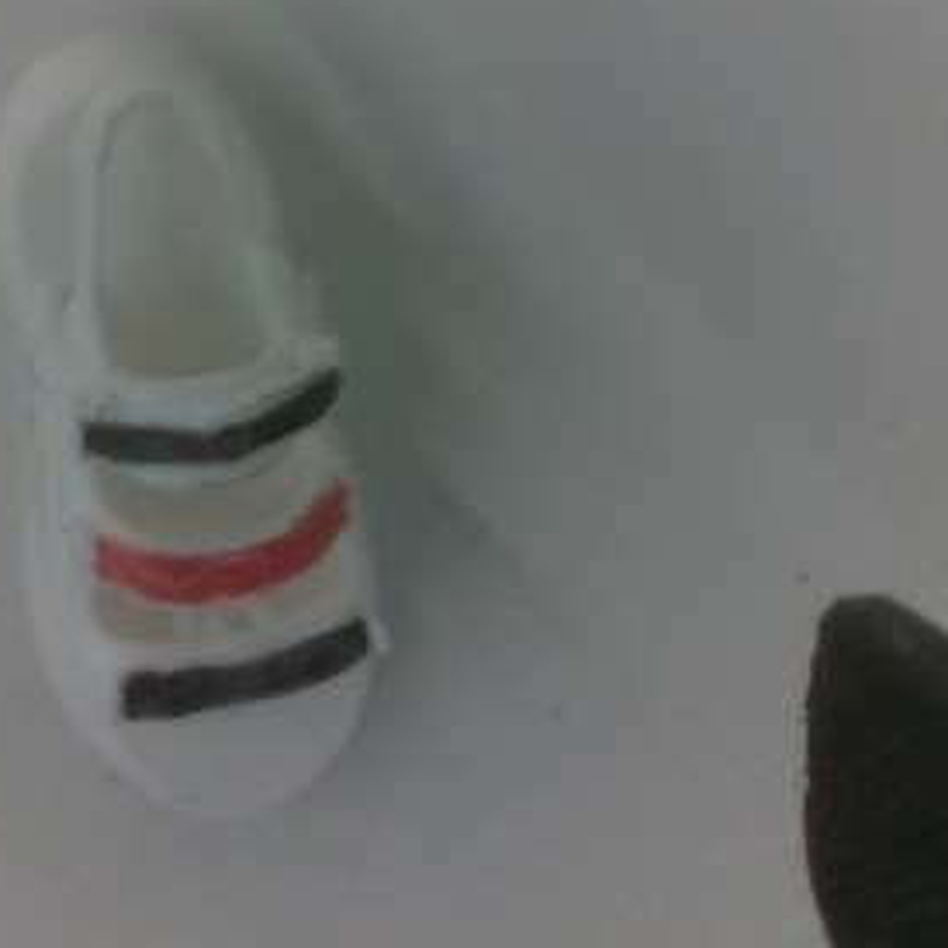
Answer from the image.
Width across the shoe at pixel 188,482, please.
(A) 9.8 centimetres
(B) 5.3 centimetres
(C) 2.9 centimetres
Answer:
B
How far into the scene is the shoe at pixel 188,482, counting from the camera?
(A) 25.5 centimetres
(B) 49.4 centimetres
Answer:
A
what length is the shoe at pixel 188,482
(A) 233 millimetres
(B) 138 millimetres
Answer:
B
